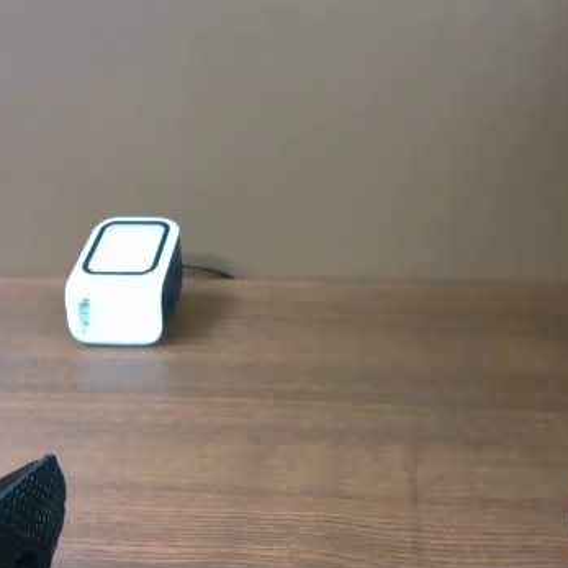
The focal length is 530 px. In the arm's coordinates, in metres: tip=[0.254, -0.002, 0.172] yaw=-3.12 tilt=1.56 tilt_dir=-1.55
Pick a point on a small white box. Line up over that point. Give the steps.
Small white box: at (126, 275)
Where the gripper would land: below the image
Gap right in the image ~ -0.181 m
Gap up in the image ~ 0.375 m
Image right, in the arm's axes = (cos(yaw), sin(yaw)) = (cos(-3.12), sin(-3.12)) = (-1.000, -0.022)
Image up, in the arm's axes = (-sin(yaw), cos(yaw)) = (0.022, -1.000)
Move = gap right * image right + gap up * image up = -0.181 * (-1.000, -0.022) + 0.375 * (0.022, -1.000) = (0.189, -0.371) m
Goal = tip + move = (0.254, -0.002) + (0.189, -0.371) = (0.443, -0.373) m
Length of the move = sqrt(0.189**2 + (-0.371)**2) = 0.416 m
Lined up to begin with (within 0.02 m)? 0.416 >= 0.02, so no
